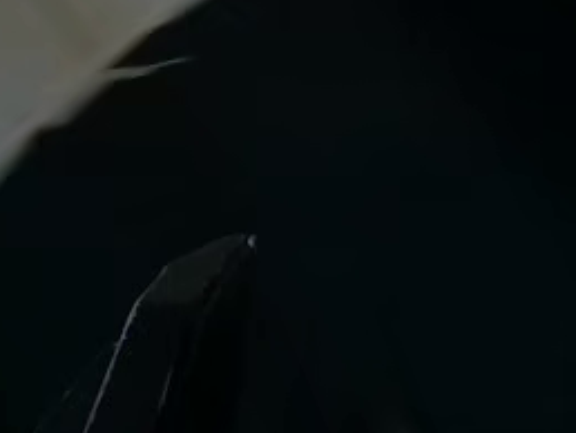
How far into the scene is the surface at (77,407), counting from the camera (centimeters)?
It's about 8.0 cm away.
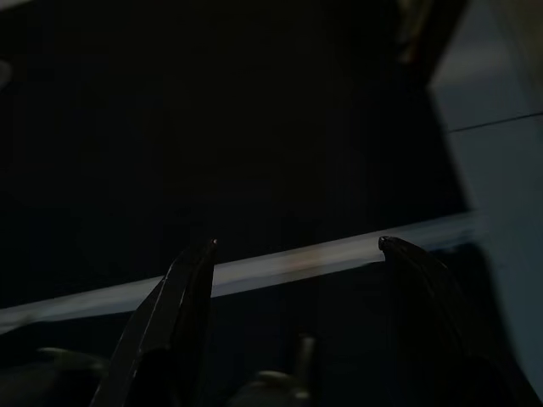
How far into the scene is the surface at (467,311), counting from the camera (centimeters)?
It's about 7.3 cm away.
